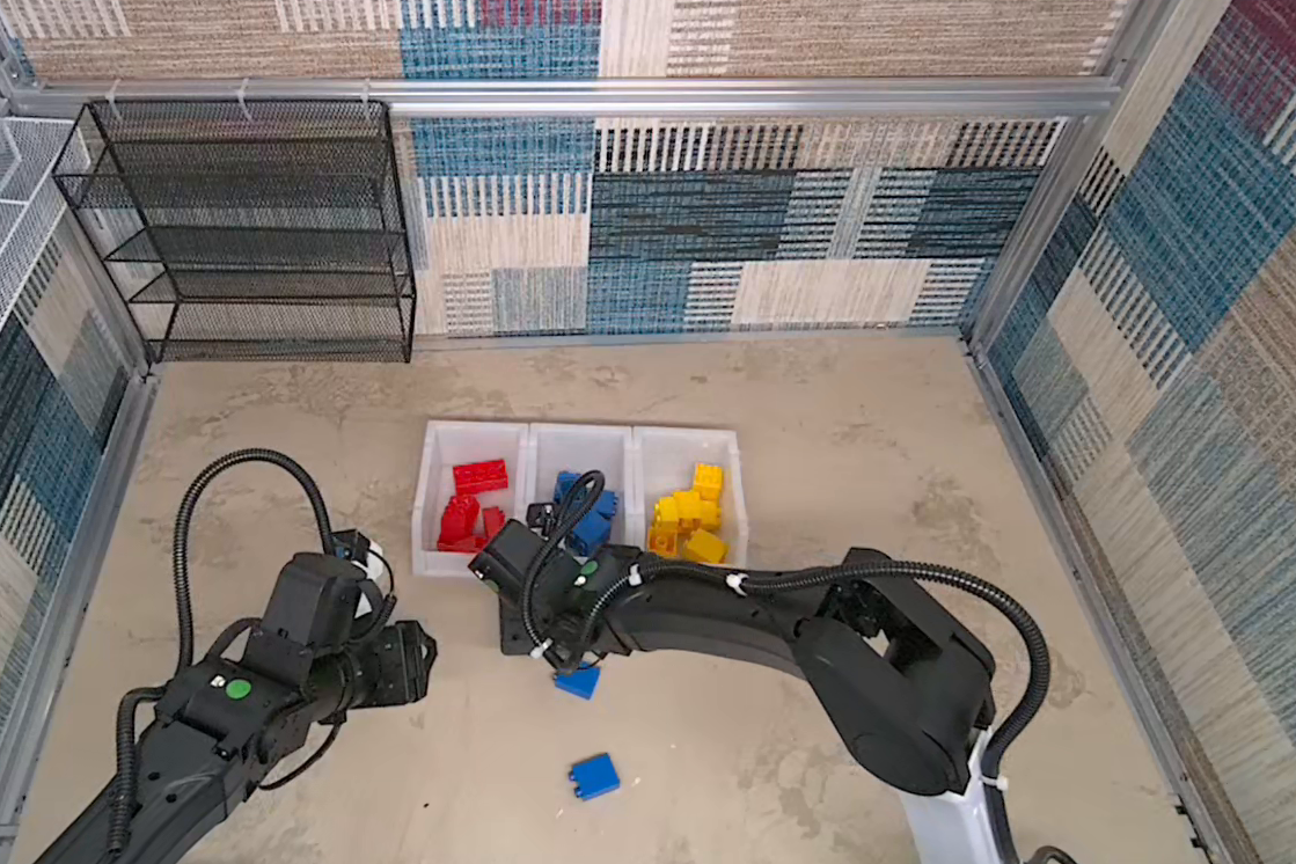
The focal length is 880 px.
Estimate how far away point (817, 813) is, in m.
0.84
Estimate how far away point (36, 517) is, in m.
1.01
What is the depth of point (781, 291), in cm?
122.1
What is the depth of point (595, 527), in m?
1.00
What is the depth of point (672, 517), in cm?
98.5
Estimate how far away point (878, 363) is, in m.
1.22
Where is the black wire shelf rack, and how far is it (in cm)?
(233, 231), 111.8 cm
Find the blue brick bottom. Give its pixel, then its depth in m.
(592, 777), 0.852 m
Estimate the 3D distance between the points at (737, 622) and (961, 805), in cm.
17.6
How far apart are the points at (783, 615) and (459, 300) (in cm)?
76.6
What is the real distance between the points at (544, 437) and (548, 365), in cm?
19.6
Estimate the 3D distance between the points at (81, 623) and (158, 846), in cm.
56.6
